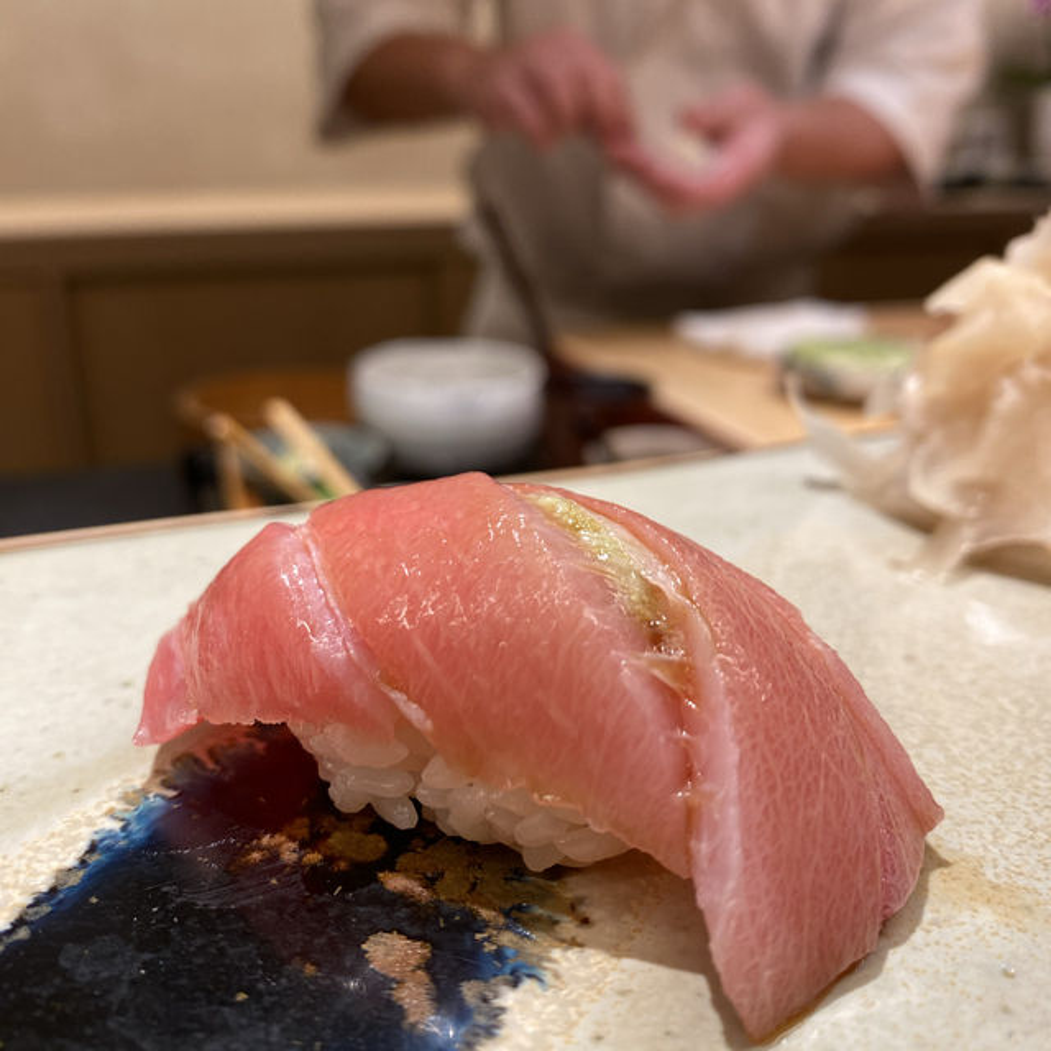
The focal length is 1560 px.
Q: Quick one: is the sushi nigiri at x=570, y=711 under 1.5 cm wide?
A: no
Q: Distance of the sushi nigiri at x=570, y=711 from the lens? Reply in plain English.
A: Approximately 12.9 cm.
